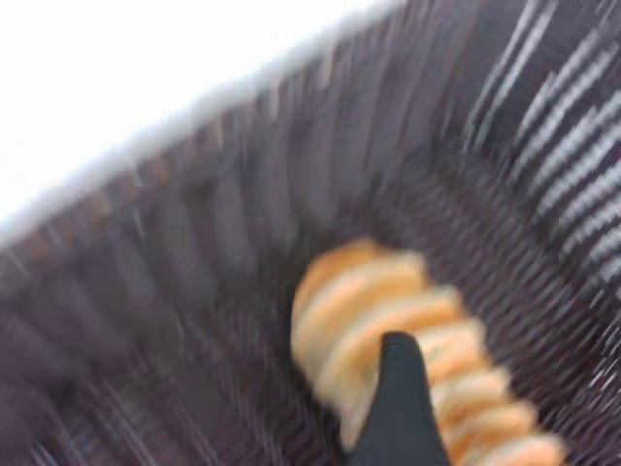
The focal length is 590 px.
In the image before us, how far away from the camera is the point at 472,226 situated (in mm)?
304

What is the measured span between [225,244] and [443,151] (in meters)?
0.133

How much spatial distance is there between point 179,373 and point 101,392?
1.30 inches

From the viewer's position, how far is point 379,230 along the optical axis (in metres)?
0.295

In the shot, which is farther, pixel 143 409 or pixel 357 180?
pixel 357 180

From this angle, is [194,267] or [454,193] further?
[454,193]

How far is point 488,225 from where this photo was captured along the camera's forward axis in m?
0.306

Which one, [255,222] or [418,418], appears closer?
[418,418]

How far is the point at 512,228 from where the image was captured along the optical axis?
12.11 inches

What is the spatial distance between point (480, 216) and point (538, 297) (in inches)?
1.94

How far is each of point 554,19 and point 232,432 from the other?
0.218m

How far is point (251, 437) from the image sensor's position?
0.845 ft

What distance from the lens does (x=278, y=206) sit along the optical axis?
0.256 m

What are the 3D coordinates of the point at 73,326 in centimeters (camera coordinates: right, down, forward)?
(-8.8, 3.1, 21.5)

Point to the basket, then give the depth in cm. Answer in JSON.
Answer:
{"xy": [195, 292], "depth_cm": 26.2}

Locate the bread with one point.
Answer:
(388, 302)

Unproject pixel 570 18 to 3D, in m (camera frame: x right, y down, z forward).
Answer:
(0.101, -0.089, 0.241)

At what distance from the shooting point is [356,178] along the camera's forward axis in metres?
0.290

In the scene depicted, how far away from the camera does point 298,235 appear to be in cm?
28.8
